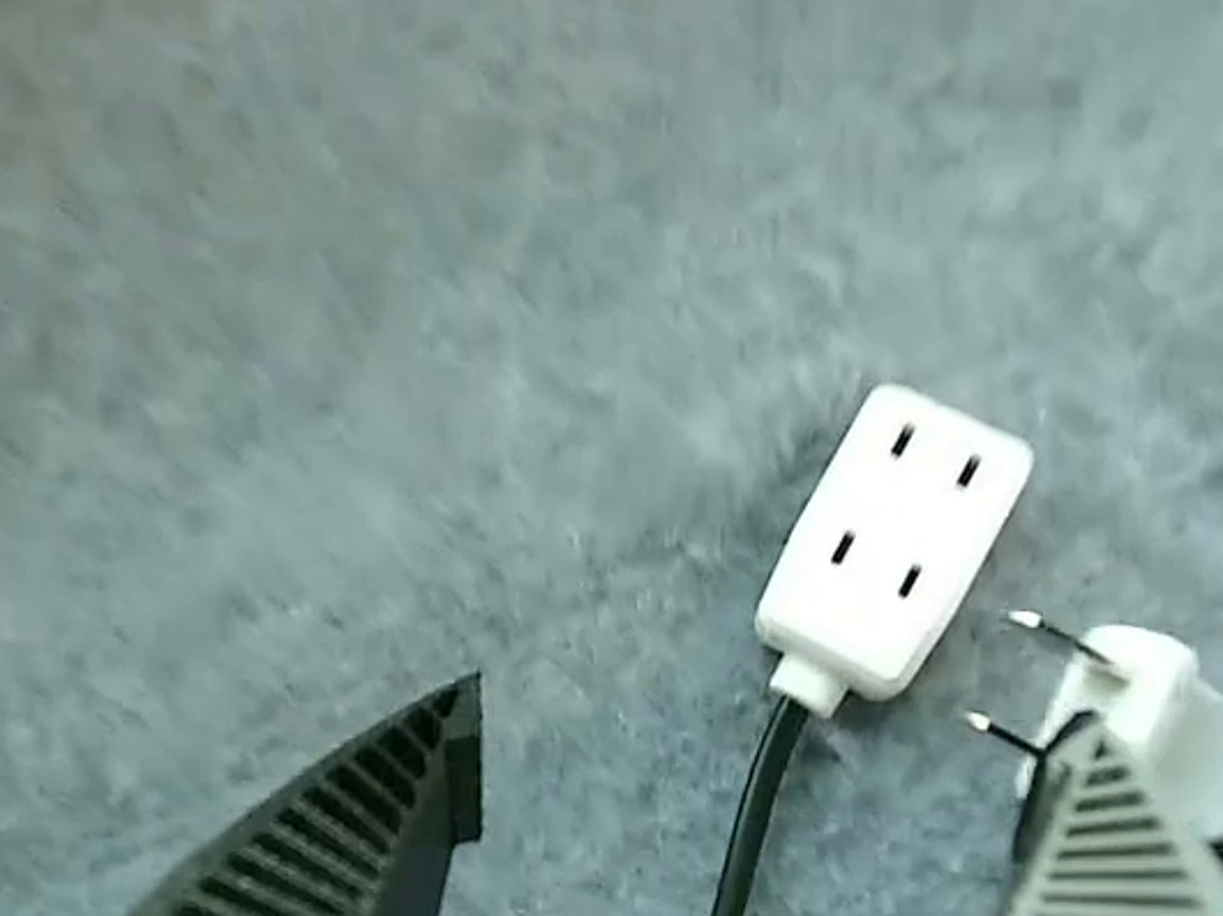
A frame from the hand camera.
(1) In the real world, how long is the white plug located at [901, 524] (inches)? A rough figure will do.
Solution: 2 inches
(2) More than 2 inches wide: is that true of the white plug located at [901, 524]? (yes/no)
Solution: no
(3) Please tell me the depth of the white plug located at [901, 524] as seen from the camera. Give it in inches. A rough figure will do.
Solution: 7 inches
